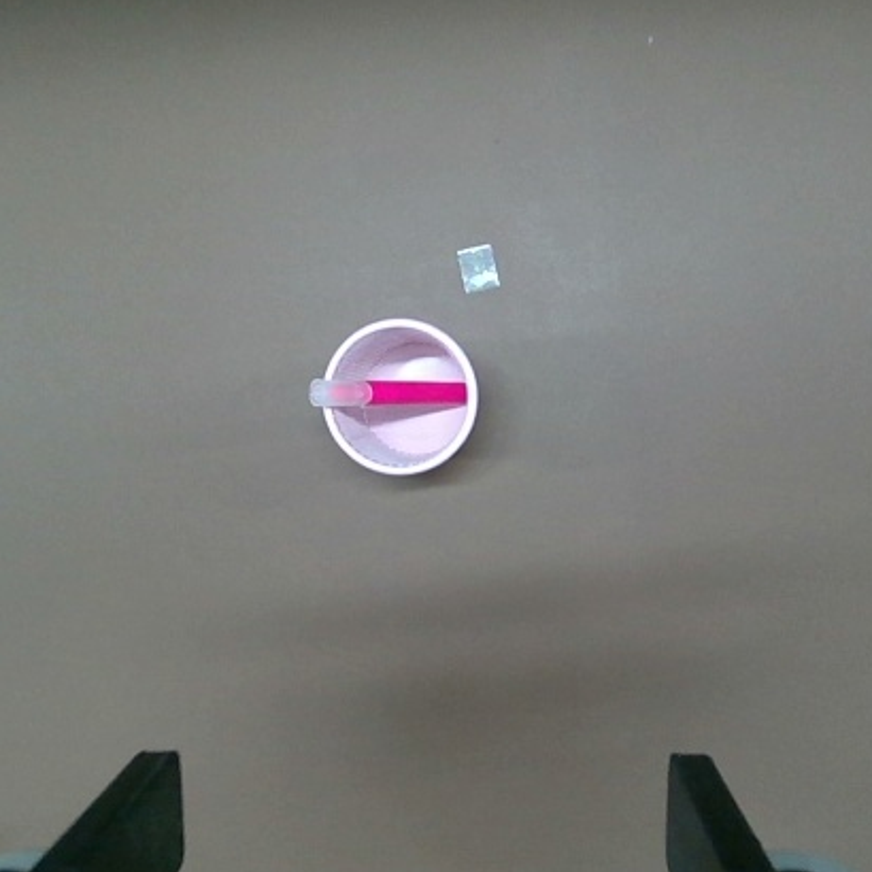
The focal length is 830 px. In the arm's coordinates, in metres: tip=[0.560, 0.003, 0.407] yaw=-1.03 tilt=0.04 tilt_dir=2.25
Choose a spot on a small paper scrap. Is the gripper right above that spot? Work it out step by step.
Small paper scrap: at (479, 271)
Going straight down, the gripper lands at: (490, 494)
Gap right in the picture ≈ -0.005 m
Gap up in the picture ≈ 0.152 m
Picture right, in the arm's axes = (cos(yaw), sin(yaw)) = (cos(-1.03), sin(-1.03)) = (0.515, -0.857)
Picture up, in the arm's axes = (-sin(yaw), cos(yaw)) = (0.857, 0.515)
Move = gap right × picture right + gap up × picture up = -0.005 × (0.515, -0.857) + 0.152 × (0.857, 0.515) = (0.128, 0.083) m
New position = tip + move = (0.560, 0.003) + (0.128, 0.083) = (0.688, 0.086) m
Length of the move = √(0.128² + 0.083²) = 0.153 m
Lined up (within 0.02 m)? 0.153 ≥ 0.02, so no
